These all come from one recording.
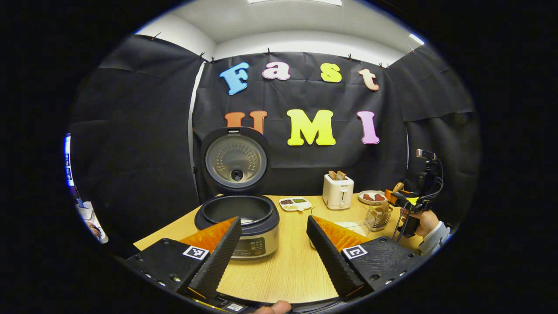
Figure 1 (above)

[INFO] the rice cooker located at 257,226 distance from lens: 265mm
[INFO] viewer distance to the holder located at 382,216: 339mm
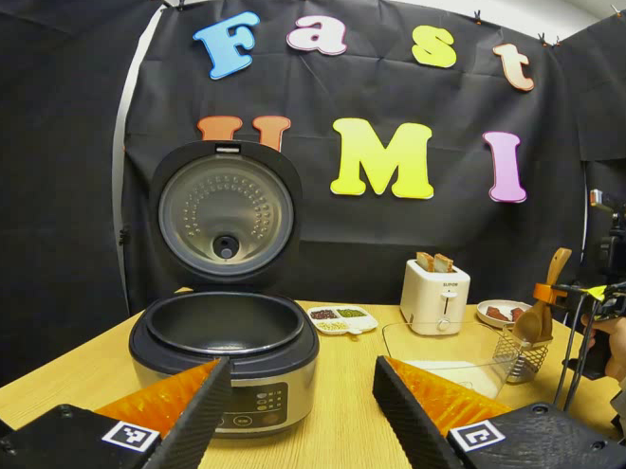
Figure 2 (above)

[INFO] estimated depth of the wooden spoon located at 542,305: 351mm
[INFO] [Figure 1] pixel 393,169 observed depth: 739mm
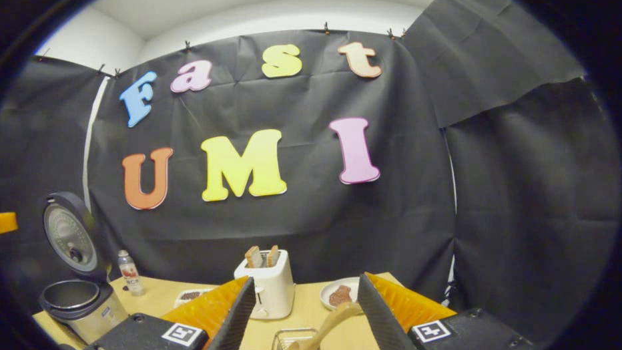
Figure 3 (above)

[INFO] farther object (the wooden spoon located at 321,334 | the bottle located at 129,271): the bottle
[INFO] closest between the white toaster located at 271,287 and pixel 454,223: the white toaster located at 271,287
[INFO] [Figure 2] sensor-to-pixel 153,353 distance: 246mm
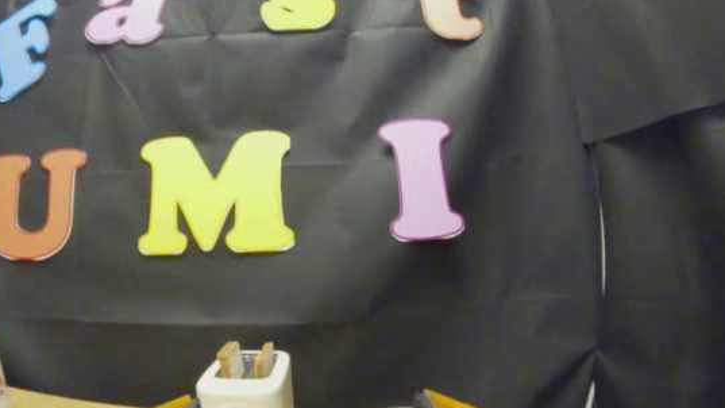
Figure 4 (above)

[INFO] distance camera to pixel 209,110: 990mm
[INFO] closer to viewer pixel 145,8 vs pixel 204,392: pixel 204,392
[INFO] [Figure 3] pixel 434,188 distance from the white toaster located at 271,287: 812mm
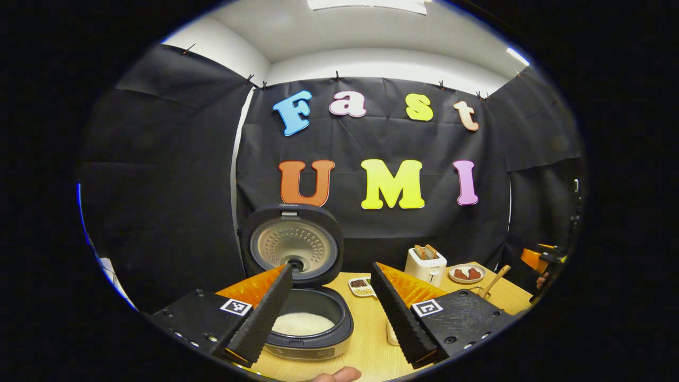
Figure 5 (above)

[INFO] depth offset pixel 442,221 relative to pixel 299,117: -120mm
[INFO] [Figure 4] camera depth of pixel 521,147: 1041mm
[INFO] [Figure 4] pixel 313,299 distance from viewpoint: 915mm
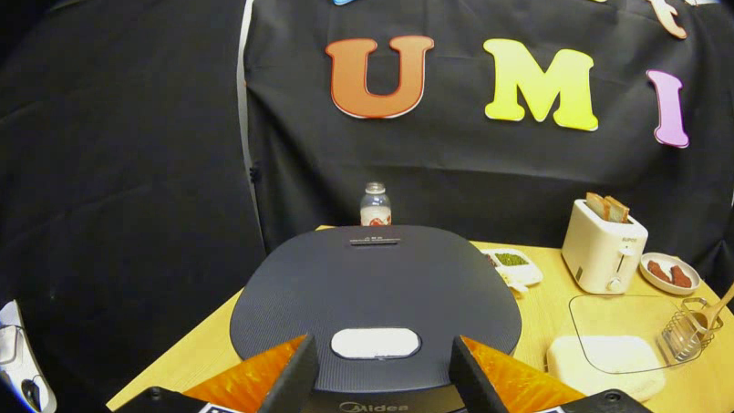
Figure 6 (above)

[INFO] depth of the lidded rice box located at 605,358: 223mm
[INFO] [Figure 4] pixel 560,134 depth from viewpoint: 1051mm
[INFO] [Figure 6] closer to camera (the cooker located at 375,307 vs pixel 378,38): the cooker located at 375,307
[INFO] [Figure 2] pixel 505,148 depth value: 848mm
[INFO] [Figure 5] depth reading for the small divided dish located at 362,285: 583mm
